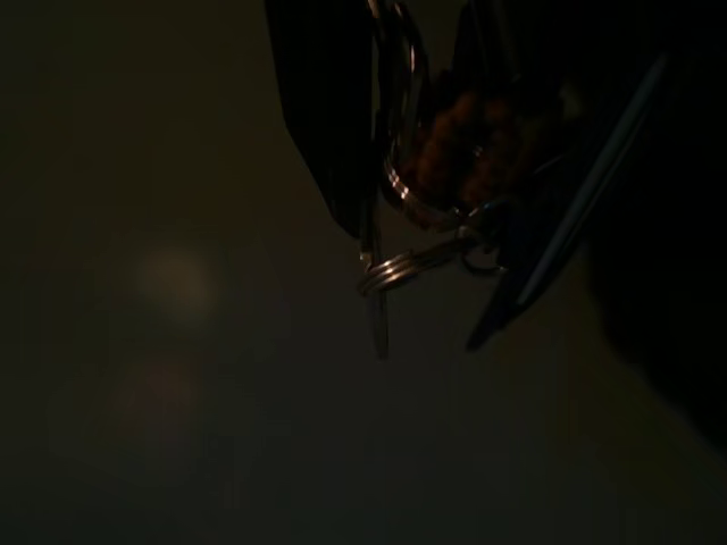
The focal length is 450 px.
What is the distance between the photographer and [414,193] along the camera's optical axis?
8.3 centimetres

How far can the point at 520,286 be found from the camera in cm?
9.1

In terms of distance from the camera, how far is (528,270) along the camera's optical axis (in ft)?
0.29

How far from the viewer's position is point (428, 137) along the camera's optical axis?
7.7 centimetres

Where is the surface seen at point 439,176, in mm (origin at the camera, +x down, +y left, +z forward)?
(-19, -13, 79)

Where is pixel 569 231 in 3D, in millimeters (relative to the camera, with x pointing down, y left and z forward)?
(-10, -37, 80)

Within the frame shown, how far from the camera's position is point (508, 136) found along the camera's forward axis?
0.07 m

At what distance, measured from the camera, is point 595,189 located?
0.07 m

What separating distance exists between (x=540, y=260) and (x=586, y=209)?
1.3 cm

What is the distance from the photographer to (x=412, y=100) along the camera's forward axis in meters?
0.08

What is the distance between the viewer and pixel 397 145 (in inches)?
3.16

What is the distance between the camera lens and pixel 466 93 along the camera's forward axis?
0.07 metres

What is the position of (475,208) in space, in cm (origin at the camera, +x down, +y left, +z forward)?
(-1.3, -1.9, 7.9)
